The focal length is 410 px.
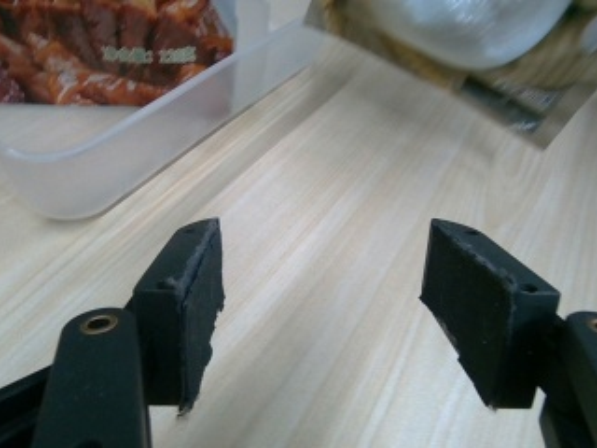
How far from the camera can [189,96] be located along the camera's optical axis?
0.173 meters

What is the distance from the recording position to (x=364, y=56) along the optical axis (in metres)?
0.307

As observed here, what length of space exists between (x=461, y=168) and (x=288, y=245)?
0.425ft

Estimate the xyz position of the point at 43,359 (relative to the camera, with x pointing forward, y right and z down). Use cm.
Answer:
(14.5, -9.4, 5.0)

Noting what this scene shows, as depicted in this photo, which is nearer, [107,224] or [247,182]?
[107,224]

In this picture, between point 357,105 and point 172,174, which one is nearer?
point 172,174

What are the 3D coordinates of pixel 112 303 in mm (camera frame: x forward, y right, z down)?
(162, -76, 32)

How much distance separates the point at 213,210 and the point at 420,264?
0.351ft

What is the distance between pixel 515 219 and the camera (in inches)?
9.37

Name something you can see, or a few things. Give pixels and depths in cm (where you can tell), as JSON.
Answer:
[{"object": "bin", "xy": [81, 172], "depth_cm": 14.9}, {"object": "pouch", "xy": [491, 56]}]

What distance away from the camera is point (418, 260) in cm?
20.6

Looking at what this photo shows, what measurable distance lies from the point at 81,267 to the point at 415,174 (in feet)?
0.603

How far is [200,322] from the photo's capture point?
81 millimetres

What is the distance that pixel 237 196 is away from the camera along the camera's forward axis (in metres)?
0.206

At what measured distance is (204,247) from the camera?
0.287ft

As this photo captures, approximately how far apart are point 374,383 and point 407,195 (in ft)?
0.359

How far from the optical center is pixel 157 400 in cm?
7.4

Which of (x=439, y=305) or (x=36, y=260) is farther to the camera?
(x=36, y=260)
